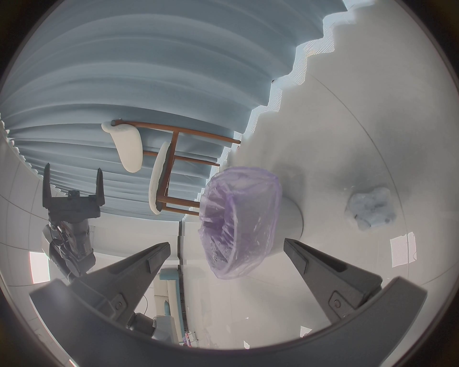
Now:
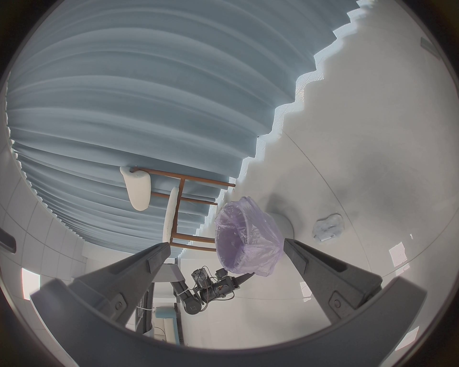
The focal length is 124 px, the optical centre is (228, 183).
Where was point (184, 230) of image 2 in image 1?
[183, 195]
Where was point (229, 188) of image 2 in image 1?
[234, 145]
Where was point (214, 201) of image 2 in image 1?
[216, 161]
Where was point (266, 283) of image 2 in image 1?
[268, 264]
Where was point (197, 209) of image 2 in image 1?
[197, 171]
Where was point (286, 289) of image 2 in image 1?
[293, 279]
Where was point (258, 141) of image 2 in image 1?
[273, 88]
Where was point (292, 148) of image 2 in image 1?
[320, 91]
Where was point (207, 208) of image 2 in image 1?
[209, 170]
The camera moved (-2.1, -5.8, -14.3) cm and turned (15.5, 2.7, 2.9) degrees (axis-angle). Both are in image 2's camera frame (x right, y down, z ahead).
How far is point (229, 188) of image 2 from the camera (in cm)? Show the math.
Match in image 1: (234, 145)
Lens distortion: small
With the camera's turn undone = (234, 145) rotated by (-15.5, -2.7, -2.9) degrees = (227, 180)
Parallax in y = 180 - 188 = -8 px, too small to triangulate
Depth by eye ~ 99.4 cm
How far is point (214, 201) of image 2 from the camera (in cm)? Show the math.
Match in image 1: (216, 161)
Lens distortion: small
With the camera's turn undone = (216, 161) rotated by (-15.5, -2.7, -2.9) degrees = (210, 196)
Parallax in y = 196 - 201 = -5 px, too small to triangulate
Depth by eye ~ 113.5 cm
